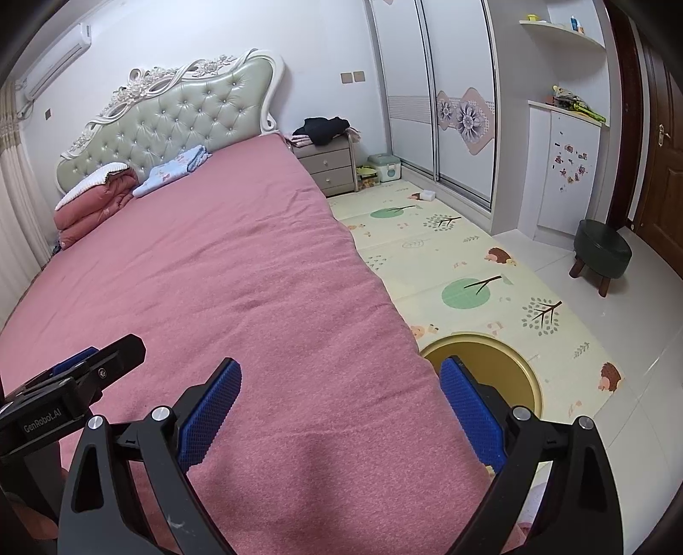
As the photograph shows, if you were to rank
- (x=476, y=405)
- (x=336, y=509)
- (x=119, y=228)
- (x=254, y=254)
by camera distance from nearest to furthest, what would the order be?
(x=476, y=405)
(x=336, y=509)
(x=254, y=254)
(x=119, y=228)

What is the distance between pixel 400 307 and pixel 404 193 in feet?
3.522

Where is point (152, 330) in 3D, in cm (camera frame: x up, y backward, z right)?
(-6.4, -26.1, -23.7)

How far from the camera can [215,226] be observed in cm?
47.3

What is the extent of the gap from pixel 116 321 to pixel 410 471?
425 mm

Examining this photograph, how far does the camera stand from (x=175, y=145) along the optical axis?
1.424 metres

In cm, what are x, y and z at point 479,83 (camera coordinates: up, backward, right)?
(94.4, -87.2, 65.9)

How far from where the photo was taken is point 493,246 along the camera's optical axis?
3.686ft

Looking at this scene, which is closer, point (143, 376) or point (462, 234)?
point (143, 376)

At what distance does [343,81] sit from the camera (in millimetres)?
1619

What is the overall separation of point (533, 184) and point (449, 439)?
1381 mm

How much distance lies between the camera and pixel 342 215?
155.6 cm

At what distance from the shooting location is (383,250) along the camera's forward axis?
1.210 m

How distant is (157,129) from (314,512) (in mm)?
2136

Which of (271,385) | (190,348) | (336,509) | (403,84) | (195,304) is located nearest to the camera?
(336,509)

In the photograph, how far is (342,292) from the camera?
0.905 ft

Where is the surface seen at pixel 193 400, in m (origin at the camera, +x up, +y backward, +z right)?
(-0.042, -0.073, -0.052)

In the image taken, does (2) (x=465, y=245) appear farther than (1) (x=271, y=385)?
Yes

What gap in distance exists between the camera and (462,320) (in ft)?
2.738

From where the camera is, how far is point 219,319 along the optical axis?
260mm

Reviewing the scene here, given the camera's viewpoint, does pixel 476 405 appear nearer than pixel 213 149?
Yes

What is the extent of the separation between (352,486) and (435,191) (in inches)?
68.12

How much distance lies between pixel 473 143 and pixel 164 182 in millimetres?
1705
